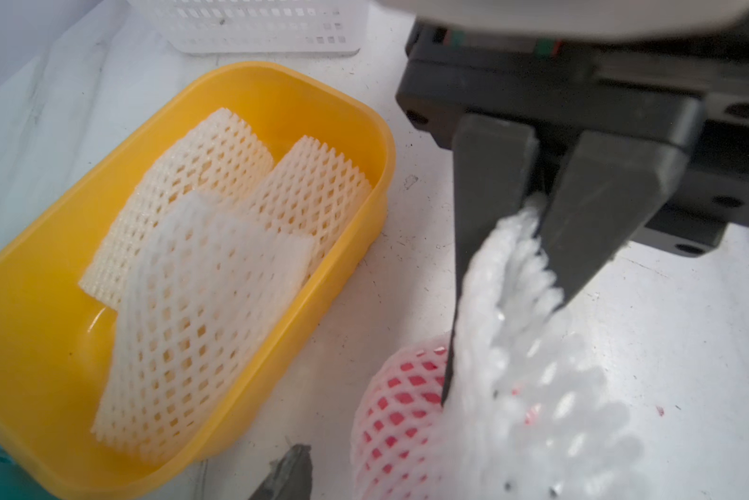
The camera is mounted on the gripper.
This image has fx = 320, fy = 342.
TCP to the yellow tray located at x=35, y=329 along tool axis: 9.8 cm
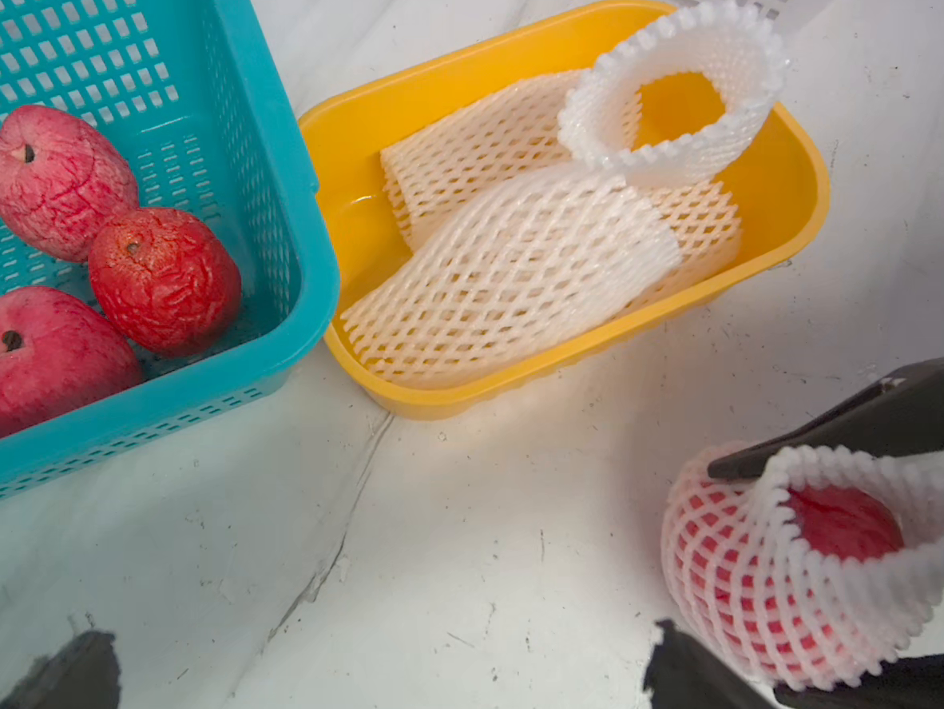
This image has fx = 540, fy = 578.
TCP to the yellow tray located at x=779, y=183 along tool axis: 20.7 cm
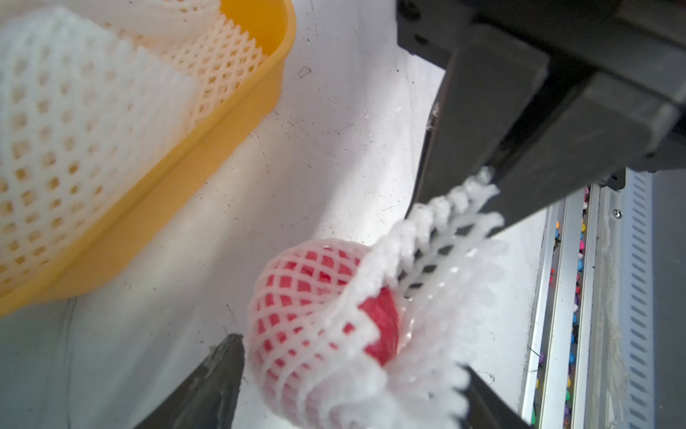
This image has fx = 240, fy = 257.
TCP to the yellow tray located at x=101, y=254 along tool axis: 3.6 cm
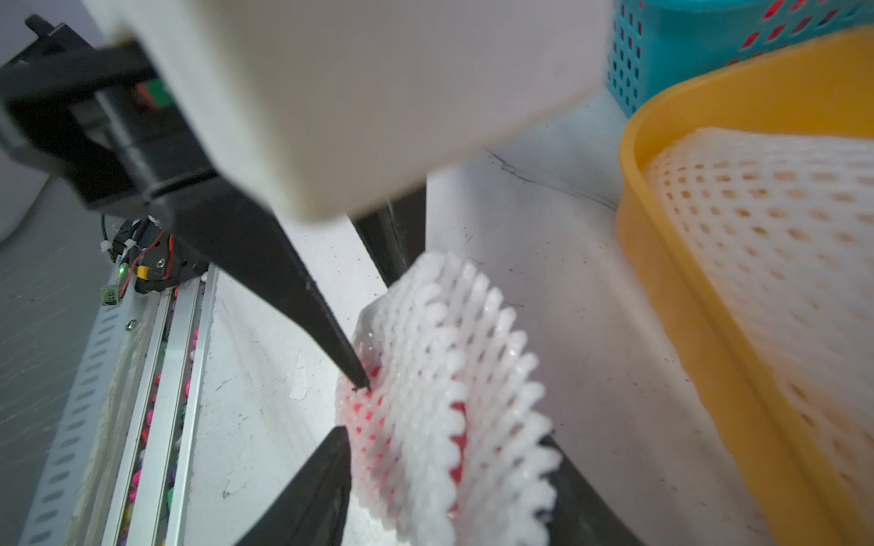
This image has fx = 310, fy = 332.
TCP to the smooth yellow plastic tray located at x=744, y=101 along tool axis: 11.8 cm
